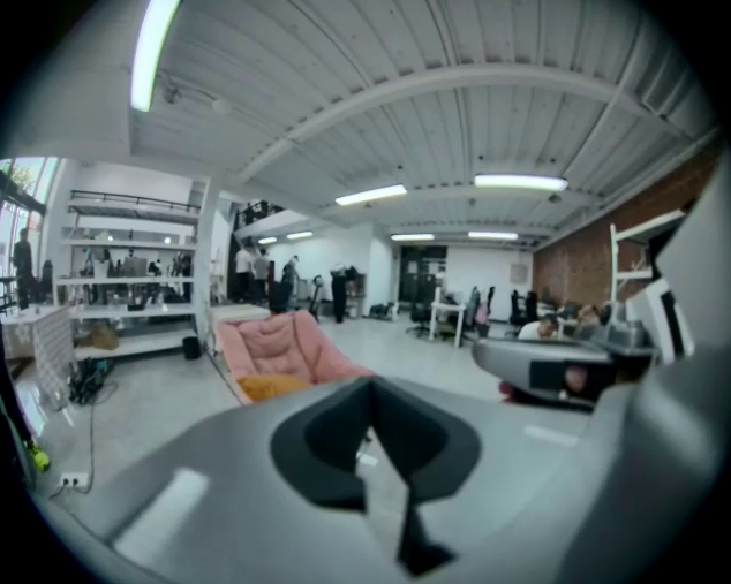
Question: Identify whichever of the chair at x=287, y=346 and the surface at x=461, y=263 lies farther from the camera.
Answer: surface at x=461, y=263

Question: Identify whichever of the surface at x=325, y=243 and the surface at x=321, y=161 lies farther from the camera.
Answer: surface at x=325, y=243

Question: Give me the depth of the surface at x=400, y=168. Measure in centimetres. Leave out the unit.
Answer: 229

